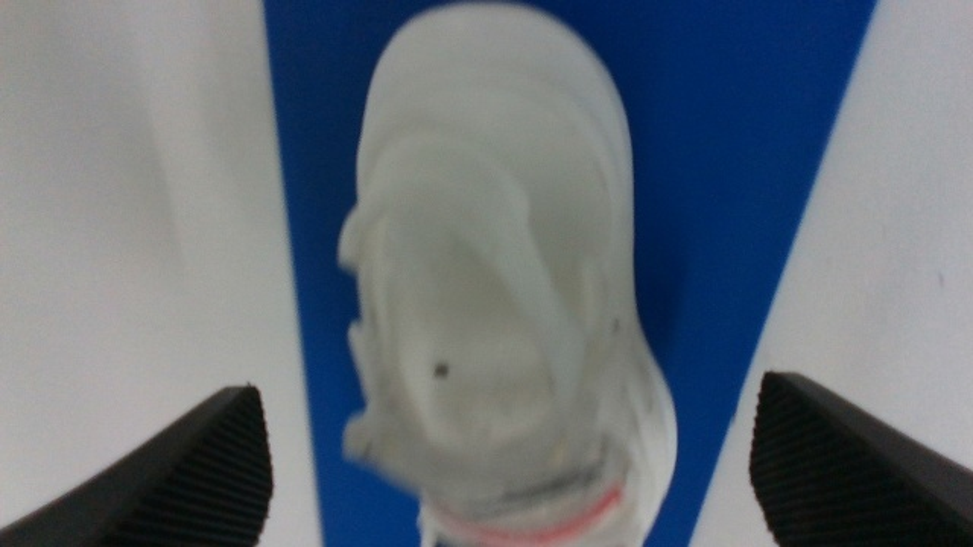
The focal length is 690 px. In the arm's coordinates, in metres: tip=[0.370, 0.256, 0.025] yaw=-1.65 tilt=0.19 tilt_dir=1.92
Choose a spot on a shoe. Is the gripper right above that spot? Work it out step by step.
Shoe: pixel (502, 289)
Where the gripper would land: (527, 420)
Error right in the image ≈ -0.006 m
Error up in the image ≈ 0.025 m
Image right, in the arm's axes = (cos(yaw), sin(yaw)) = (cos(-1.65), sin(-1.65)) = (-0.079, -0.997)
Image up, in the arm's axes = (-sin(yaw), cos(yaw)) = (0.997, -0.079)
Move = error right * image right + error up * image up = -0.006 * (-0.079, -0.997) + 0.025 * (0.997, -0.079) = (0.025, 0.004) m
New position = tip + move = (0.370, 0.256) + (0.025, 0.004) = (0.395, 0.260) m
Length of the move = sqrt(0.025^2 + 0.004^2) = 0.025 m
Lined up (within 0.02 m)? 0.025 >= 0.02, so no
